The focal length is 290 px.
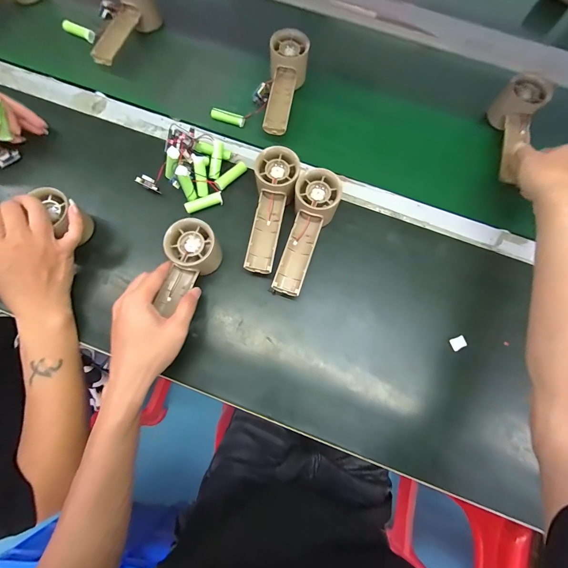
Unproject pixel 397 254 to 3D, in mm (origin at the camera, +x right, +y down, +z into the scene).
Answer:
(157, -40, 396)

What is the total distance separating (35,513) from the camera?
0.304 meters

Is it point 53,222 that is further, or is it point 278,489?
point 278,489

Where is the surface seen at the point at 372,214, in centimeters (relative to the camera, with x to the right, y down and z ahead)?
(12.5, -9.8, 40.5)

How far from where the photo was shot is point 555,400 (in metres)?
0.237

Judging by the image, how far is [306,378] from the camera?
0.349m

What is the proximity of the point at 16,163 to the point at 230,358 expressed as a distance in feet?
1.420

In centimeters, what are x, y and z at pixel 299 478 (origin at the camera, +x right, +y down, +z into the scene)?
(2.3, 28.8, 42.5)

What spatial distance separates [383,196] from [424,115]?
0.775ft

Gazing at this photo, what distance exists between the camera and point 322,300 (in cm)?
37.1

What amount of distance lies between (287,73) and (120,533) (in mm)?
617

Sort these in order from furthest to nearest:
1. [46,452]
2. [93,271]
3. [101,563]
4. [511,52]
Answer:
[511,52], [93,271], [46,452], [101,563]

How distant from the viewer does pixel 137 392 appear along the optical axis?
0.275 metres

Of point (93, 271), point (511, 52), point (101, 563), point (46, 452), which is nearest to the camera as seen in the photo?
point (101, 563)

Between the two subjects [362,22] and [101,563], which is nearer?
[101,563]

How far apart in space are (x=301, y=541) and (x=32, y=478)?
1.060 feet

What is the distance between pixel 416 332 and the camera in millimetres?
367

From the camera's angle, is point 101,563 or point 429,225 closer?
point 101,563

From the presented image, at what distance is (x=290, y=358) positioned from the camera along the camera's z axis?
1.155 feet

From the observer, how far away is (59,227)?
331mm

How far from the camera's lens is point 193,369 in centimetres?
34.7

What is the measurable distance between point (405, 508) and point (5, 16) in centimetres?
147.1

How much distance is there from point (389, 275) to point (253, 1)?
54.7 centimetres
